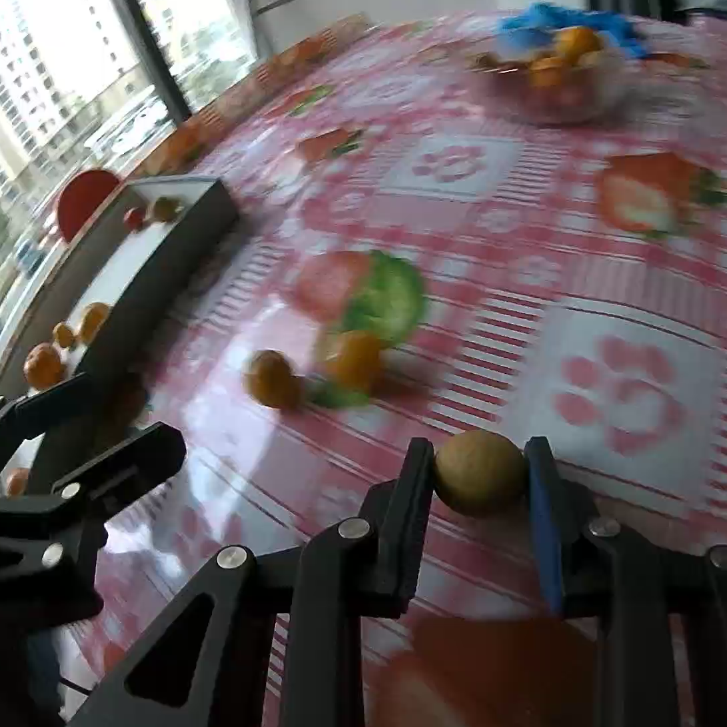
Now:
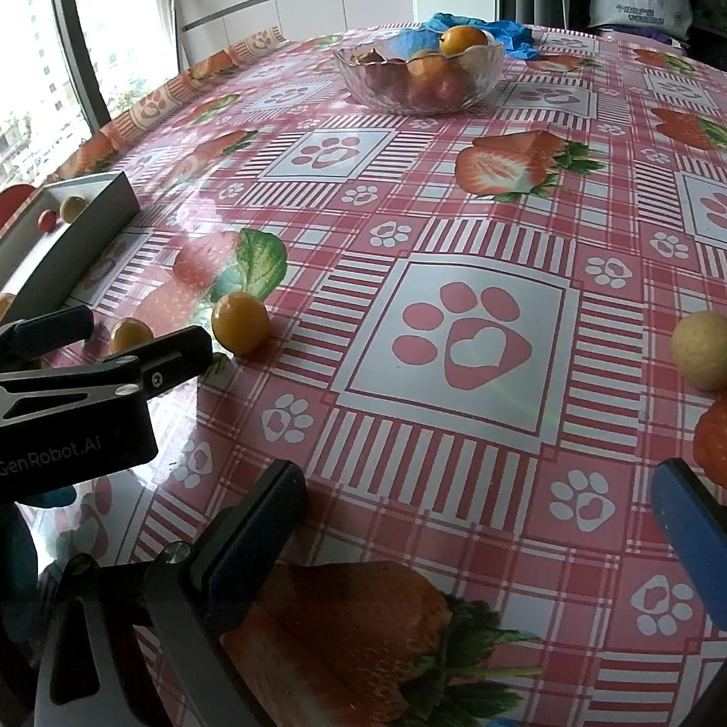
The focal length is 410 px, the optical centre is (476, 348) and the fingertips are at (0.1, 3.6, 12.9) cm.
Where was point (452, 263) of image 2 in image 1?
[607, 313]
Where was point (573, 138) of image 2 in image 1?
[701, 162]
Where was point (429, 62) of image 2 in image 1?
[553, 70]
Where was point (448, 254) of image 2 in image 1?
[602, 301]
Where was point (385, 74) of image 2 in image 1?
[507, 81]
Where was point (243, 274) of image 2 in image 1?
[379, 306]
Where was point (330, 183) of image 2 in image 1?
[460, 202]
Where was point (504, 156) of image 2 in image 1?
[640, 183]
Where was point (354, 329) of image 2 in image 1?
[512, 381]
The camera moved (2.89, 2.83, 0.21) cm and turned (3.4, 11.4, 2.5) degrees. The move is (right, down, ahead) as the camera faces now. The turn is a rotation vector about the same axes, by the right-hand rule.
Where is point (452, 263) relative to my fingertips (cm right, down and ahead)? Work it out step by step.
In image 1: (607, 313)
Lens distortion: small
With the camera's turn undone = (607, 313) rotated by (-3.4, -11.4, -2.5) degrees = (520, 335)
Parallax in y = 335 - 263 = 72 px
Pixels from centre = 335 - 348 = -13 px
Depth = (focal length × move down - pixels from centre × move ahead) / parallax = (410 × 2.83 - (-13) × 0.21) / 72 = (1160.3 - (-2.73)) / 72 = 1163.03 / 72 = 16.2 cm
Right of the camera = (x - centre x) × depth / focal length = (452 - 476) × 16.2 / 410 = -0.9 cm
Down from the camera = (y - centre y) × depth / focal length = (263 - 348) × 16.2 / 410 = -3.4 cm
From the fingertips = (right, down, depth) - fingertips = (-0.9, -3.4, 16.2) - (0.1, 3.6, 12.9) = (-1.0, -7.0, 3.3) cm
Between the fingers? no
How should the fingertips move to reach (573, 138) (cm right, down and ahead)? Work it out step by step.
In image 1: (701, 162)
Lens distortion: too large to triangulate
Depth by eye ≈ 23.1 cm
Right of the camera ≈ 6.2 cm
Down from the camera ≈ -13.4 cm
From the fingertips = (right, down, depth) - fingertips = (6.2, -13.4, 23.1) - (0.1, 3.6, 12.9) = (6.1, -17.0, 10.2) cm
Between the fingers? no
